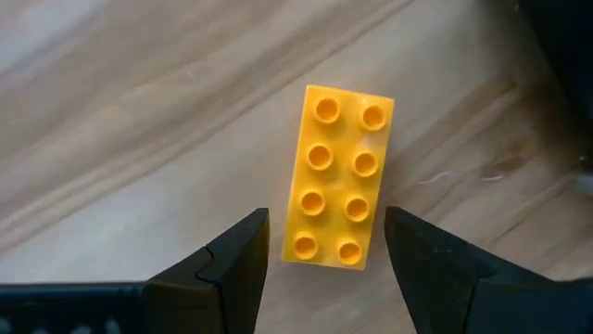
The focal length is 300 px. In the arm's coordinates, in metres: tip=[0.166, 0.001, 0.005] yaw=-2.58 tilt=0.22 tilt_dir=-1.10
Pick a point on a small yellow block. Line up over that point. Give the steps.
Small yellow block: at (346, 116)
Spot straight below the gripper: (330, 218)
Gap right in the picture ≈ 0.005 m
Gap up in the picture ≈ 0.037 m
Picture right, in the arm's axes = (cos(yaw), sin(yaw)) = (cos(-2.58), sin(-2.58)) = (-0.846, -0.533)
Picture up, in the arm's axes = (-sin(yaw), cos(yaw)) = (0.533, -0.846)
Move = gap right · picture right + gap up · picture up = 0.005 · (-0.846, -0.533) + 0.037 · (0.533, -0.846) = (0.015, -0.034) m
New position = tip + move = (0.166, 0.001) + (0.015, -0.034) = (0.181, -0.033) m
Distance to move = √(0.015² + (-0.034)²) = 0.037 m
Lined up to begin with (within 0.02 m)? 0.037 ≥ 0.02, so no
